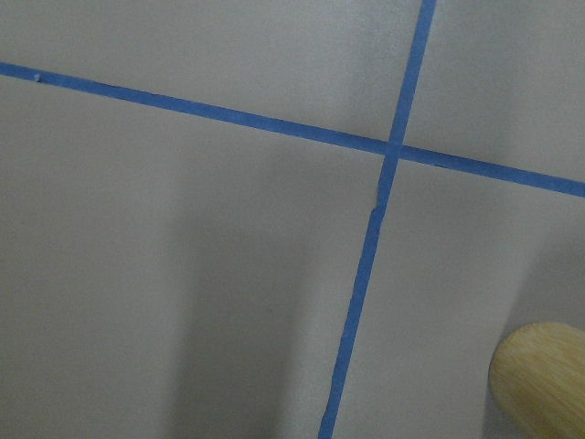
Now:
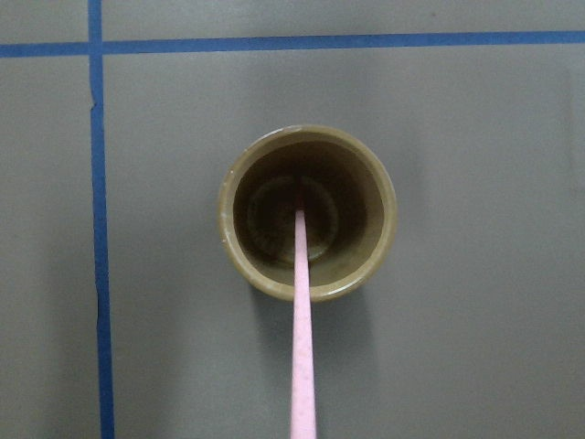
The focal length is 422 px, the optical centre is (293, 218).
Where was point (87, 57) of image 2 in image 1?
[383, 157]
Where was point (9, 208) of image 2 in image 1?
[270, 285]
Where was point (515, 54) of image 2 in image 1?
out of view
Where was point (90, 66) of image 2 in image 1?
[382, 166]
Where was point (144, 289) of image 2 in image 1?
[377, 399]
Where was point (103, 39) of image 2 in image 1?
[403, 143]
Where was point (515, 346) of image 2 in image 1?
out of view
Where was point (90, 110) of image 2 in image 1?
[372, 211]
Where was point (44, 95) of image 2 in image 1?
[330, 185]
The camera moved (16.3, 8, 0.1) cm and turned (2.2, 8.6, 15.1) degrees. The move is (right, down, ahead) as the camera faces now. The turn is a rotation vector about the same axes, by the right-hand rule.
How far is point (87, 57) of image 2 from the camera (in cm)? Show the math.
Same point in image 1: (383, 157)
Lens distortion: small
With the camera's turn undone = (383, 157) rotated by (-2.2, -8.6, -15.1) degrees = (302, 162)
Disparity in x = 302 - 87 = 215 px
Pixels from centre = 302 - 293 = 9 px
Depth = (focal length × move right - pixels from centre × move ahead) / disparity = (422 × 16.3 - 9 × 0.1) / 215 = (6878.6 - 0.9) / 215 = 6877.7 / 215 = 32.0 cm
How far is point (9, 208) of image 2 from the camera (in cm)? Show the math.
Same point in image 1: (270, 285)
Lens distortion: small
With the camera's turn undone = (270, 285) rotated by (-2.2, -8.6, -15.1) degrees = (227, 315)
Disparity in x = 227 - 9 = 218 px
Pixels from centre = 227 - 293 = -66 px
Depth = (focal length × move right - pixels from centre × move ahead) / disparity = (422 × 16.3 - (-66) × 0.1) / 218 = (6878.6 - (-6.6)) / 218 = 6885.2 / 218 = 31.6 cm
